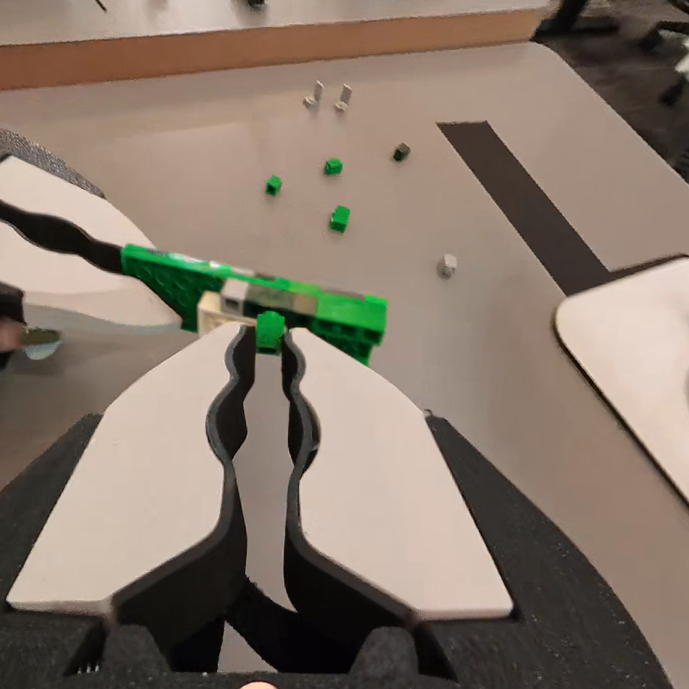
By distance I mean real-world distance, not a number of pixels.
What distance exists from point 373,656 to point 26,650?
1.58 inches

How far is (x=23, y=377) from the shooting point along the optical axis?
0.237m

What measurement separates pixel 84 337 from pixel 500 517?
0.246 m

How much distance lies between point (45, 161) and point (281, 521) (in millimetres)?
191

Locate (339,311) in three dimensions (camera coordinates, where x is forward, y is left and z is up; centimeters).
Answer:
(17.1, 0.3, 1.1)

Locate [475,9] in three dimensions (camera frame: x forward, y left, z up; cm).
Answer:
(49.9, -11.4, 30.4)

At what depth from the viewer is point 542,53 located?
21.68 inches

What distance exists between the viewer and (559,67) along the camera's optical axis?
0.542 metres

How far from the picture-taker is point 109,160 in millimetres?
330

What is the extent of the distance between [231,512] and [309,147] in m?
0.363

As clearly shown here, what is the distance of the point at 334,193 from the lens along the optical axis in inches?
14.57

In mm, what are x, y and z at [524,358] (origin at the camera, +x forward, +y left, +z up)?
(334, -109, -10)

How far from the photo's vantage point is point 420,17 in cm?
47.0

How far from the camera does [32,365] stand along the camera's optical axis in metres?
0.241

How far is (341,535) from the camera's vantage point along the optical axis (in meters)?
0.071

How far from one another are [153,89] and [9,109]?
106 mm

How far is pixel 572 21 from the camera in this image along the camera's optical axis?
2.091 meters

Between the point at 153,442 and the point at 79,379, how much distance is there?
19.4 centimetres
